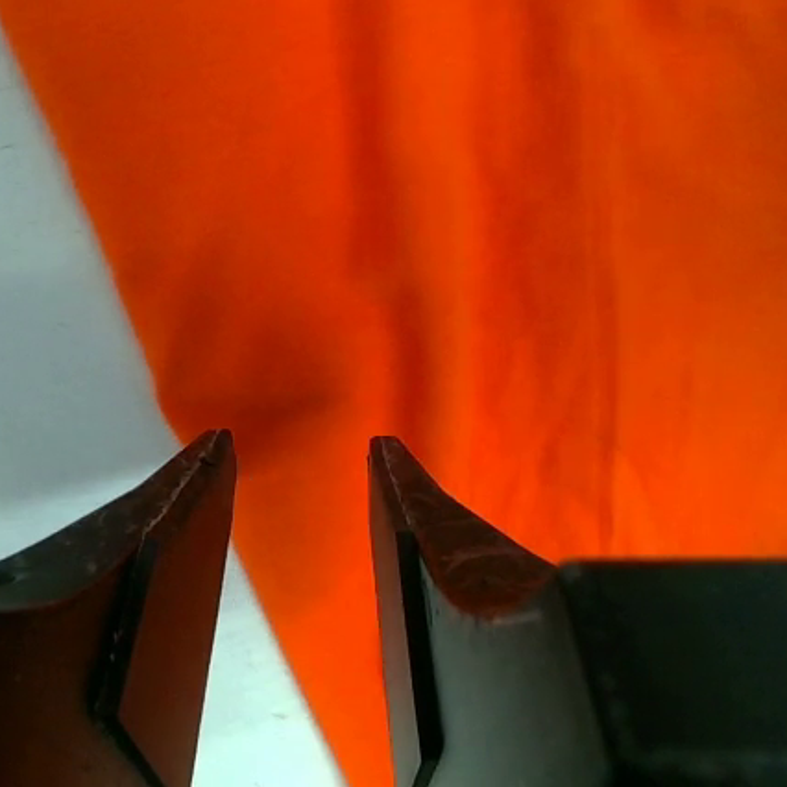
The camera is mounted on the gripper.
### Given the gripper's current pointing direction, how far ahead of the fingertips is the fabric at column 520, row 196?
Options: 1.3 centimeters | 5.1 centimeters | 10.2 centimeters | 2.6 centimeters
5.1 centimeters

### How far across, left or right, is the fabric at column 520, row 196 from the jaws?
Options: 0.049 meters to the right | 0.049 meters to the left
0.049 meters to the right

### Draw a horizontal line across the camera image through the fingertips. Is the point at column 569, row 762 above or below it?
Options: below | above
below

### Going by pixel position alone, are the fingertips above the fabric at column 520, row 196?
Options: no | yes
no

